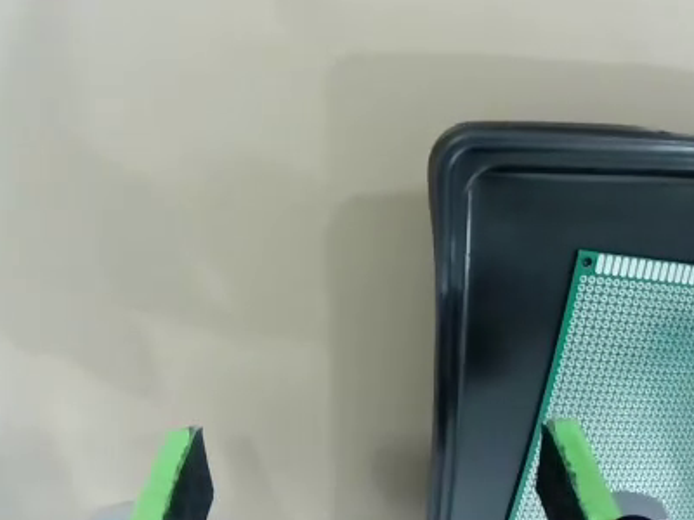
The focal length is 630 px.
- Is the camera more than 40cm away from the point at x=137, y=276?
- No.
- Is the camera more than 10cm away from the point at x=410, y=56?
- Yes.
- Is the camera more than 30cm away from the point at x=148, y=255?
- No.
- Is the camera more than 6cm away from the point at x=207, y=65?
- Yes.
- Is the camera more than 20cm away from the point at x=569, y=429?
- No.
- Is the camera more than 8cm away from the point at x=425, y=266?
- Yes.
